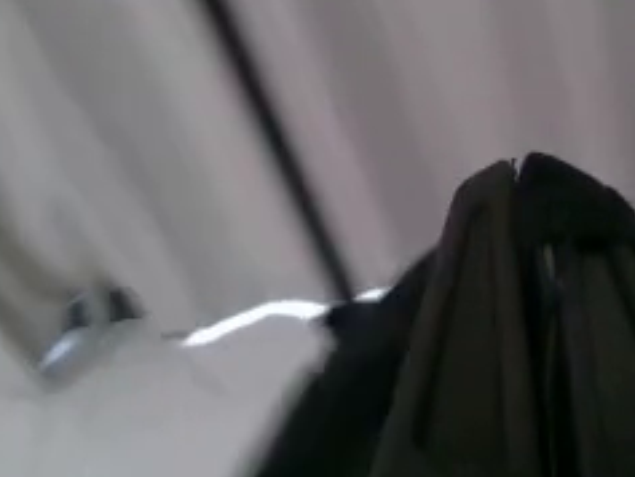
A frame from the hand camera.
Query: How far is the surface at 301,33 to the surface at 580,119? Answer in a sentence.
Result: The straight-line distance between the surface at 301,33 and the surface at 580,119 is 0.47m.
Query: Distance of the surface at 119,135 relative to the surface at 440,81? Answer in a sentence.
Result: The distance separating the surface at 440,81 and the surface at 119,135 is roughly 0.54m.
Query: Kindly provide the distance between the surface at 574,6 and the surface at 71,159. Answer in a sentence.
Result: The direct distance between the surface at 574,6 and the surface at 71,159 works out to 0.86m.
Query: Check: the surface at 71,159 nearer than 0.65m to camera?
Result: No
